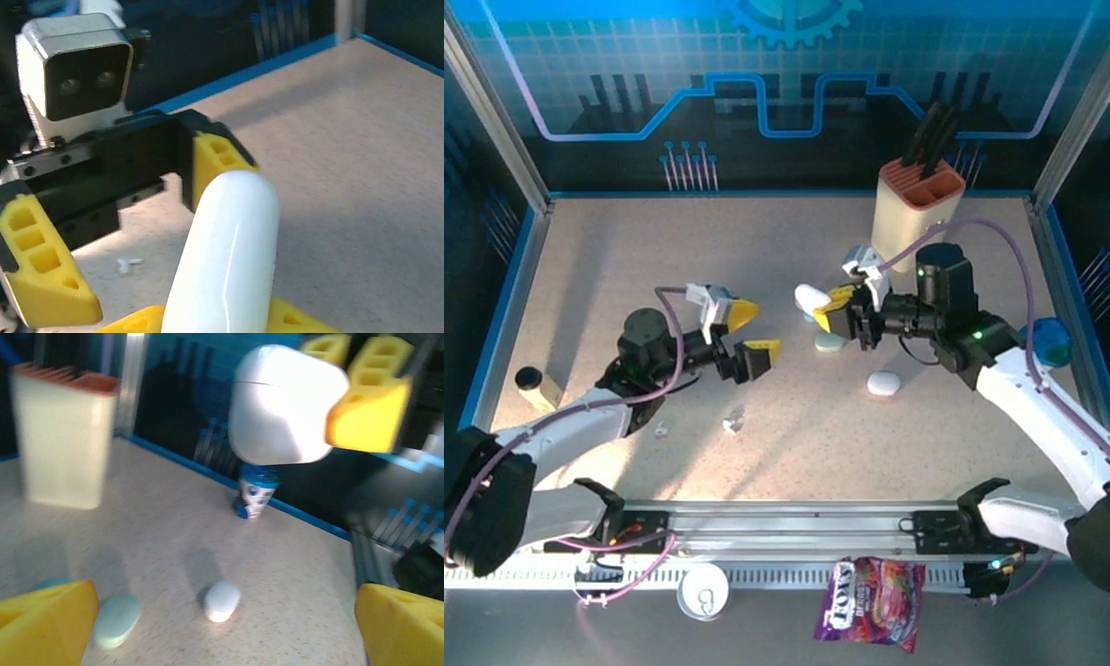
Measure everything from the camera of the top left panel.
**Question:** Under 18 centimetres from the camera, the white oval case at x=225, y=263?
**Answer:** yes

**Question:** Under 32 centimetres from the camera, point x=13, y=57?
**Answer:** yes

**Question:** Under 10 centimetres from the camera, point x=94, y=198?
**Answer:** no

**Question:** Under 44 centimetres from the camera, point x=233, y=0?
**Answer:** no

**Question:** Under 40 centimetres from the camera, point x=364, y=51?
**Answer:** no

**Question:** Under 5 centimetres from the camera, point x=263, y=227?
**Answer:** no

